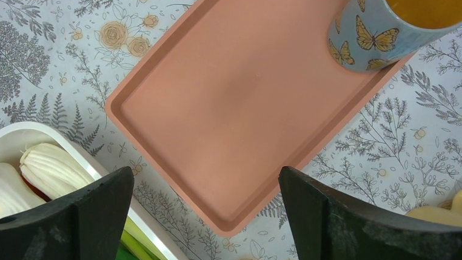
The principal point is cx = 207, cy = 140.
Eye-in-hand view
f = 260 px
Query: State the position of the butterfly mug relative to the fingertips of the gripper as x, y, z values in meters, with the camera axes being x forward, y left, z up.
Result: (0.073, -0.153, 0.114)
